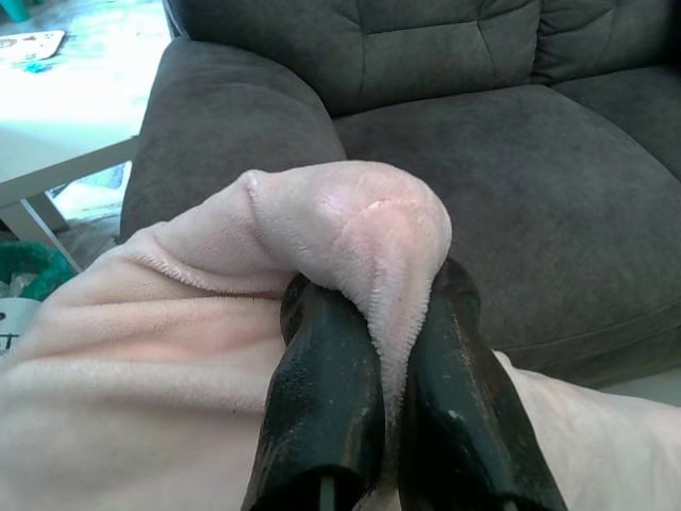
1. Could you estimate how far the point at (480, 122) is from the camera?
712 mm
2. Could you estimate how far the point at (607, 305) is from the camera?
521 mm
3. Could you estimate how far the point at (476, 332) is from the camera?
63 mm
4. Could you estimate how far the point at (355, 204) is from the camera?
70 mm
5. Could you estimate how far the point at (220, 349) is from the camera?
104 mm
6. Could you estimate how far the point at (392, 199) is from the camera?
72 mm
